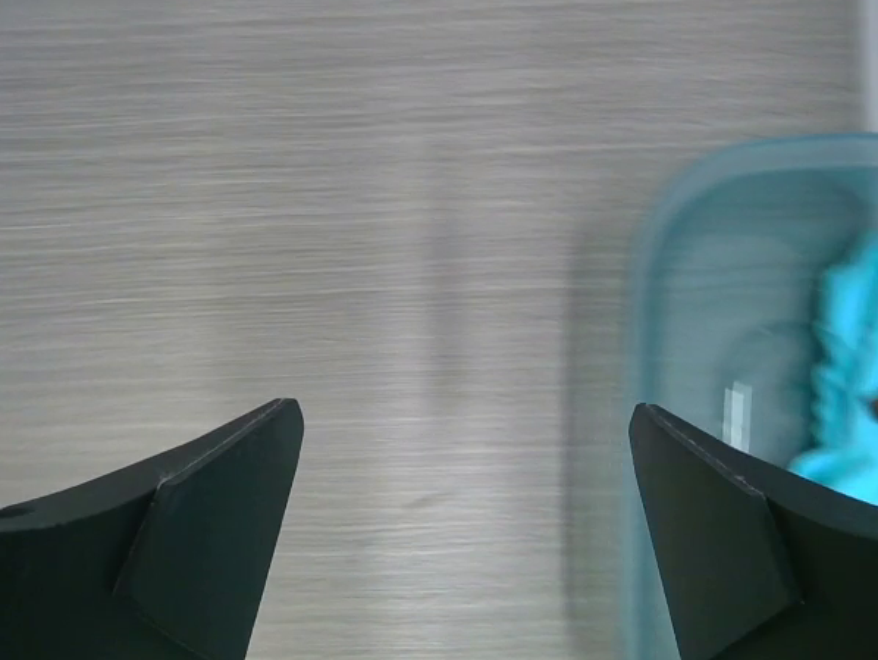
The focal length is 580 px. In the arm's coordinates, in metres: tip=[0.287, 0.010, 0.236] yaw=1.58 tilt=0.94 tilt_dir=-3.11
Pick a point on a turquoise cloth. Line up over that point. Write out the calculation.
Turquoise cloth: pixel (875, 382)
Going straight down, the gripper lands at: (479, 396)
Gap right in the picture: about 0.228 m
Gap up in the picture: about 0.009 m
Picture right, in the arm's axes = (cos(yaw), sin(yaw)) = (cos(1.58), sin(1.58)) = (-0.009, 1.000)
Picture up, in the arm's axes = (-sin(yaw), cos(yaw)) = (-1.000, -0.009)
Move = gap right * picture right + gap up * picture up = 0.228 * (-0.009, 1.000) + 0.009 * (-1.000, -0.009) = (-0.011, 0.228) m
Goal = tip + move = (0.287, 0.010) + (-0.011, 0.228) = (0.276, 0.238) m
Length of the move = sqrt((-0.011)^2 + 0.228^2) = 0.228 m
Already lined up (within 0.02 m)? 0.228 >= 0.02, so no
